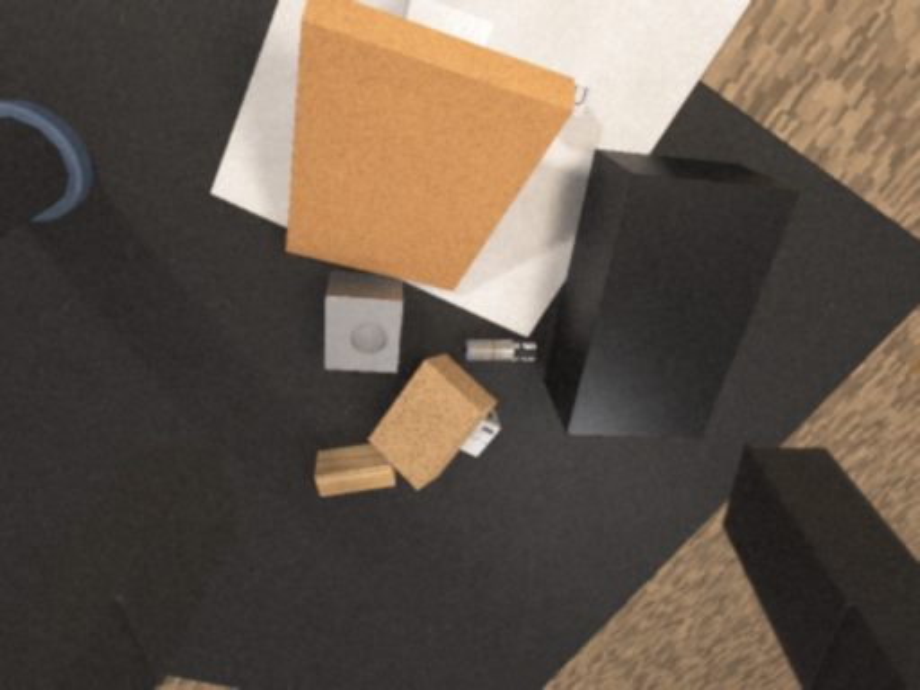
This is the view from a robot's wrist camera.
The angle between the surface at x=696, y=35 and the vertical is 90°.
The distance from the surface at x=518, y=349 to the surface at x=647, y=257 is 167 millimetres.
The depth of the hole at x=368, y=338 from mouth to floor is 9 millimetres.
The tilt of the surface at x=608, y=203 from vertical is 0°.
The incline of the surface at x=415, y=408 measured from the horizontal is 38°.
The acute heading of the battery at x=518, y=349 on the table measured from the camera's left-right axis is 4°.
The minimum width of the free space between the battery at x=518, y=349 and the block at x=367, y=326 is 69 millimetres.
